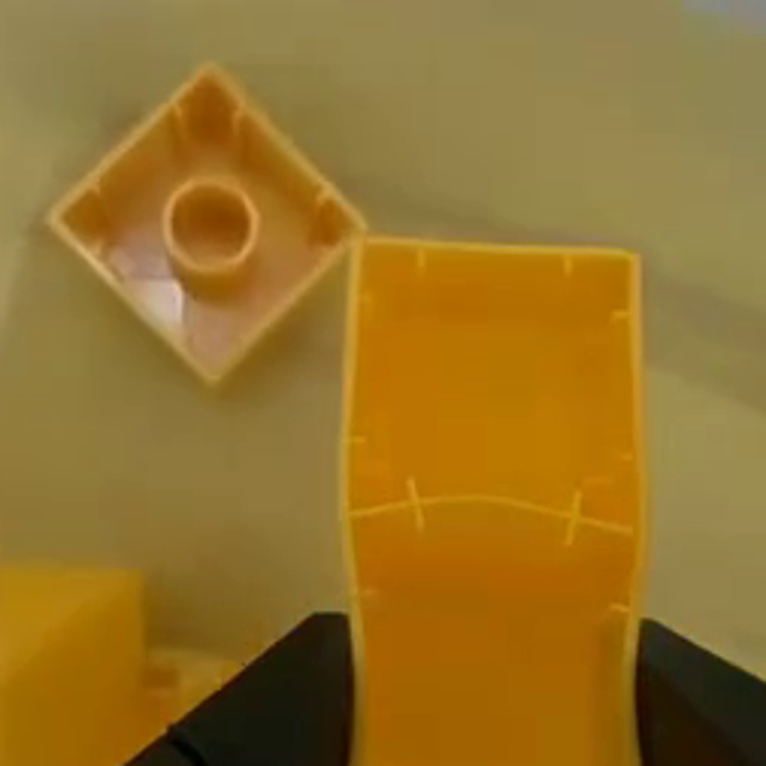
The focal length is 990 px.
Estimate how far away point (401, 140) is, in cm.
16.3
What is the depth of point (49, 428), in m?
0.156
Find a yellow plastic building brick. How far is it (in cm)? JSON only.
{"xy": [204, 222], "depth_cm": 14.2}
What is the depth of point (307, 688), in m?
0.085
